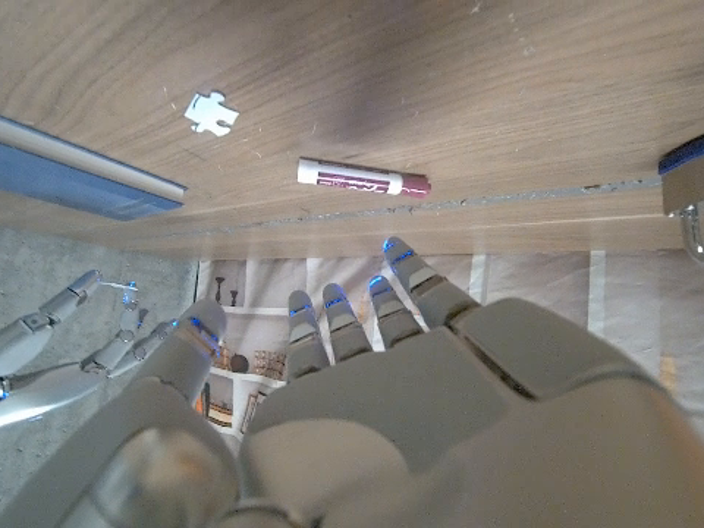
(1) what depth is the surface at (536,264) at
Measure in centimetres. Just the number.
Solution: 53.0
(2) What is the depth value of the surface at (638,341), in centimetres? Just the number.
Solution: 44.6
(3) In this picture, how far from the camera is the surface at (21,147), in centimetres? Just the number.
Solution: 30.3
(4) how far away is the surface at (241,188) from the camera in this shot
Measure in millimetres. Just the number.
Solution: 413
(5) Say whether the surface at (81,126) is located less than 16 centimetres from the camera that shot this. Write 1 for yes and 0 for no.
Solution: 0
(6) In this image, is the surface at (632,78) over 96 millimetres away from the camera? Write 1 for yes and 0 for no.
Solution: 1
